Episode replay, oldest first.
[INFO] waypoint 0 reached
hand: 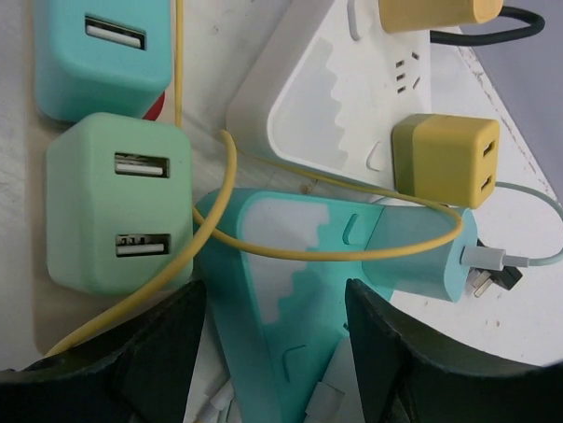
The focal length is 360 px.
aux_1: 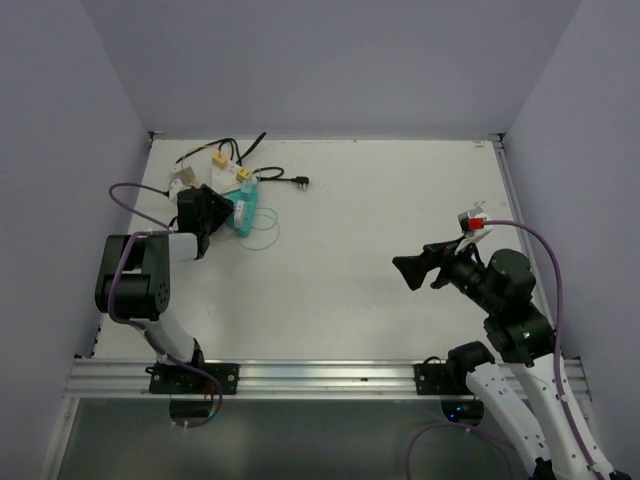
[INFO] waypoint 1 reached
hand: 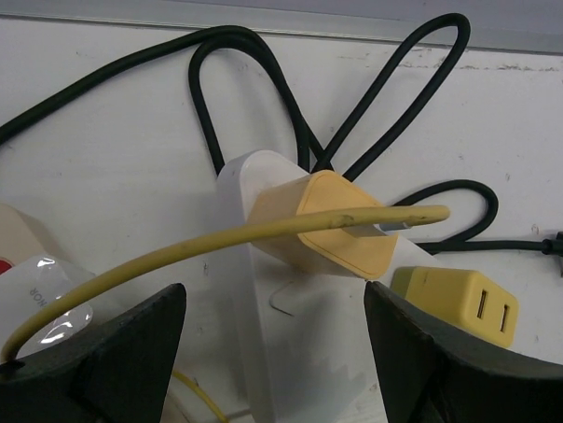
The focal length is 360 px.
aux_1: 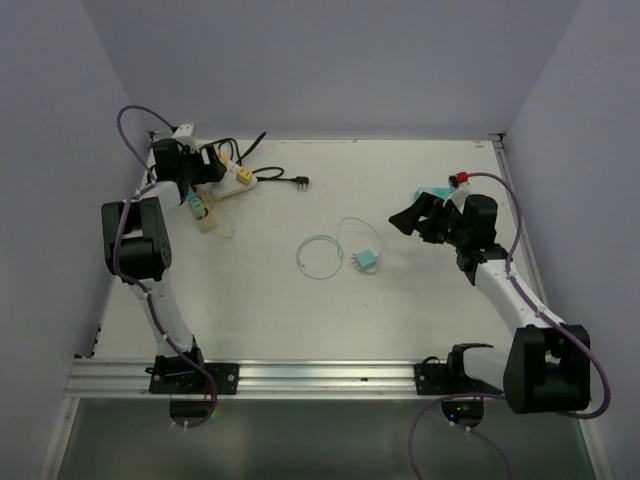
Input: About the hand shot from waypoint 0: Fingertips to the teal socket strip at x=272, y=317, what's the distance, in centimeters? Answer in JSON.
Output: {"answer_cm": 1.8}
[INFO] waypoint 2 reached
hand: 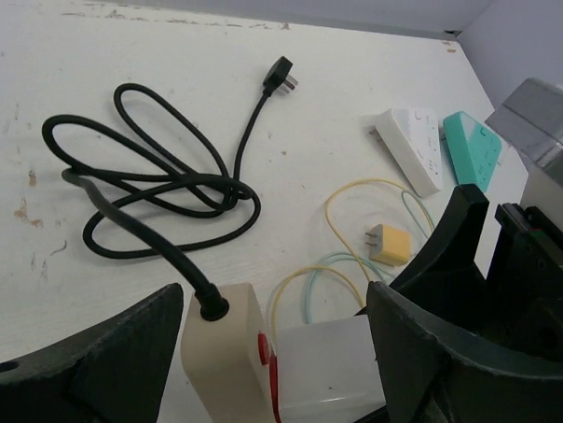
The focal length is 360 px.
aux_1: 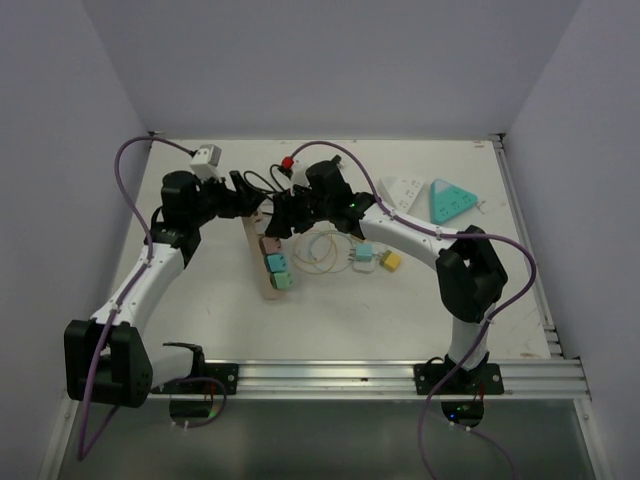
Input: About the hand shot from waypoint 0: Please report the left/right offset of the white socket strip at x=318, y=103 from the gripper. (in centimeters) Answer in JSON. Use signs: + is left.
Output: {"left_cm": -1.8}
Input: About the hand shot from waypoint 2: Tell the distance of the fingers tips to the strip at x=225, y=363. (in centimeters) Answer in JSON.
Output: {"answer_cm": 3.7}
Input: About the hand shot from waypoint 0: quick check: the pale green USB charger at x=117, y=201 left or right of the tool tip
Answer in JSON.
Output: {"answer": "left"}
